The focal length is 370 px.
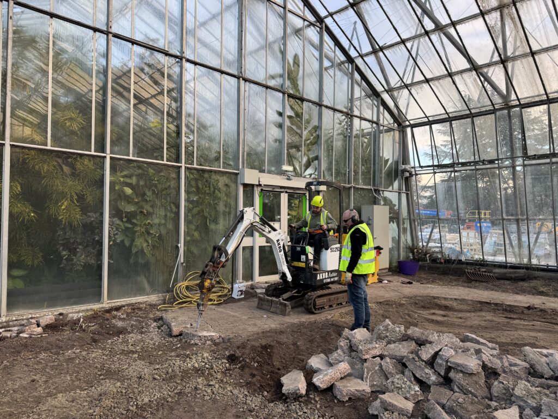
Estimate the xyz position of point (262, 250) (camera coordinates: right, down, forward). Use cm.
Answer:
(-42, 103, 933)

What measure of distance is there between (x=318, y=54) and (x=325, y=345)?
30.2ft

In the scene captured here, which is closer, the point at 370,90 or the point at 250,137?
the point at 250,137

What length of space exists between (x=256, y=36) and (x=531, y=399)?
30.3 ft

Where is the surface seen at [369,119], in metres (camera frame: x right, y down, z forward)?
(3.17, -3.15, 12.92)

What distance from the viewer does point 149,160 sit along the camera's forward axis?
290 inches

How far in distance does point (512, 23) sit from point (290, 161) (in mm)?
6790

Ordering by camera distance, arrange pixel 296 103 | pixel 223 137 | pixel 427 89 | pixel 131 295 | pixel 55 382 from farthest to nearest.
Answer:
1. pixel 427 89
2. pixel 296 103
3. pixel 223 137
4. pixel 131 295
5. pixel 55 382

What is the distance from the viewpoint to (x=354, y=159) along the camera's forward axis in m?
12.4

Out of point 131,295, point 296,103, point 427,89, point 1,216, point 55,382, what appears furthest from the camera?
point 427,89

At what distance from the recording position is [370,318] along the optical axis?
6074 mm

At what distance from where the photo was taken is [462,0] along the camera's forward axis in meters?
9.57

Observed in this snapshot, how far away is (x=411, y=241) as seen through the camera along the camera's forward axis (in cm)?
1413

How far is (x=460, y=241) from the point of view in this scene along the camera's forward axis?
502 inches

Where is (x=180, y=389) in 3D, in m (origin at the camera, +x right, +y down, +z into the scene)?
(-1.03, 1.88, 3.83)

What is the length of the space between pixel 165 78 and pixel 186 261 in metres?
3.91

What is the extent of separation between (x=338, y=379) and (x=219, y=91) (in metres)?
6.93

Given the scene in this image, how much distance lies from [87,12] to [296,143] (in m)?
5.71

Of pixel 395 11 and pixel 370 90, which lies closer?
pixel 395 11

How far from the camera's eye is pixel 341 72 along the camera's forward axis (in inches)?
476

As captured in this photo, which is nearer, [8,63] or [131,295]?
[8,63]

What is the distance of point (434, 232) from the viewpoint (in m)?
13.6

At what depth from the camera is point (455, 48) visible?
35.0 ft
